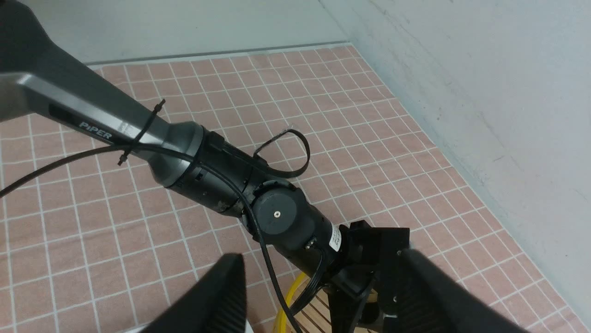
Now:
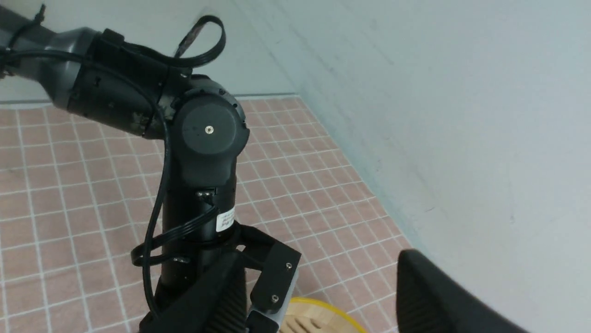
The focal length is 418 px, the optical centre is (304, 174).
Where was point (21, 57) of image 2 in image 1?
moved
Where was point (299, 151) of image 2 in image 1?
[353, 103]
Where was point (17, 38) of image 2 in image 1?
moved
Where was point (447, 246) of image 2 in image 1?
[517, 195]
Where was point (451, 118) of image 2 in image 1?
[524, 53]
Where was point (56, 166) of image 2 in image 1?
hidden
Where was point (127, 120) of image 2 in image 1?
moved
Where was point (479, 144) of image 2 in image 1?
[558, 81]
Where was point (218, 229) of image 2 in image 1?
moved
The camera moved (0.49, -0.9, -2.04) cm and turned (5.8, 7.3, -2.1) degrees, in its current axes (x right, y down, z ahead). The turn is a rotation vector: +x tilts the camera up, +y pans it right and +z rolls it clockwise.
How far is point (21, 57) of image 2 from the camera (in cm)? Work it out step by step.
Same point in image 1: it moved, so can't triangulate
Estimated depth ≈ 26.3 cm
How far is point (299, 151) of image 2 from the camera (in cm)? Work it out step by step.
Same point in image 1: (353, 103)
Lens distortion: small
With the camera's turn undone = (353, 103) rotated by (-5.8, -7.3, 2.1) degrees = (301, 147)
Parallax in y = 147 − 151 = -4 px, too small to triangulate
Estimated depth ≈ 90.9 cm
